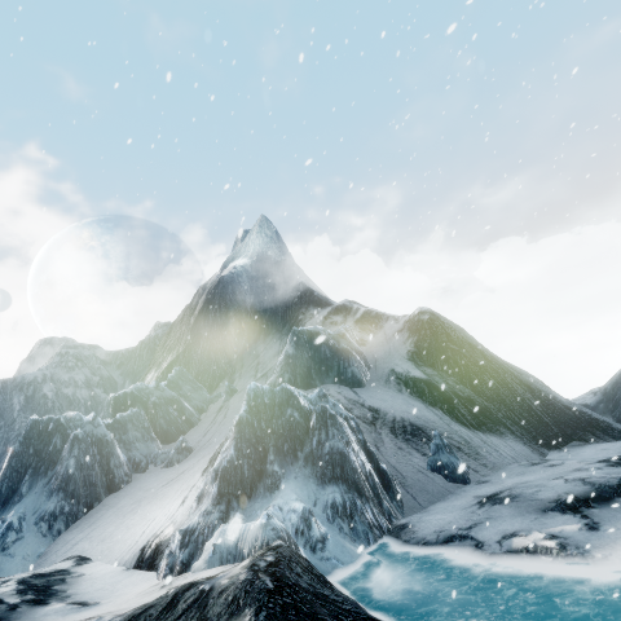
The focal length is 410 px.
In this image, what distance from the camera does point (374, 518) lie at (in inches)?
494

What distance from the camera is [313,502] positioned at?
41.6 feet

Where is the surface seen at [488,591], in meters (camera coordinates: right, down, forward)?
(3.35, 5.34, 7.56)

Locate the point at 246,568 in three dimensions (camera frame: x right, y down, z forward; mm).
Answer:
(-1135, 4607, 6993)

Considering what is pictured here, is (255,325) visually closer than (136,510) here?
No

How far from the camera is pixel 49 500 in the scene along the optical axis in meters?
19.0

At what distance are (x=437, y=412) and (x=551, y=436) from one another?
19.7 ft

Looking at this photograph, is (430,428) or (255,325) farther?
(255,325)

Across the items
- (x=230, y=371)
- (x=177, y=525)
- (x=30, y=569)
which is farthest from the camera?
(x=230, y=371)

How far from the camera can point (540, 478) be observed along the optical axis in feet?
46.3

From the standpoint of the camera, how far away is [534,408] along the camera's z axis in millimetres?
22815

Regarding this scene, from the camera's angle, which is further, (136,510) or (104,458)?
(104,458)

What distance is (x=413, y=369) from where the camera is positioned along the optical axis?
79.8 feet

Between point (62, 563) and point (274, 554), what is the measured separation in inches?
468

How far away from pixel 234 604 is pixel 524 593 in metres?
5.19

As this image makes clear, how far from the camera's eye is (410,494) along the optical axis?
1508 centimetres

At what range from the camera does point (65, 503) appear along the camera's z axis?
18708 millimetres

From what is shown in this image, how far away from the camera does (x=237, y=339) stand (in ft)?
129

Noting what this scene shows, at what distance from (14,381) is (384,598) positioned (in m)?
74.1

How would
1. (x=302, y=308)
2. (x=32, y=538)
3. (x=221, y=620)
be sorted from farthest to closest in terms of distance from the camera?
(x=302, y=308) > (x=32, y=538) > (x=221, y=620)

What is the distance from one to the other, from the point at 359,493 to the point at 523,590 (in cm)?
639

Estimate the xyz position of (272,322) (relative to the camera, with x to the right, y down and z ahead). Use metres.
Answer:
(-3.79, 1.48, 40.64)

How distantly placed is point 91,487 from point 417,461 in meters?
16.0
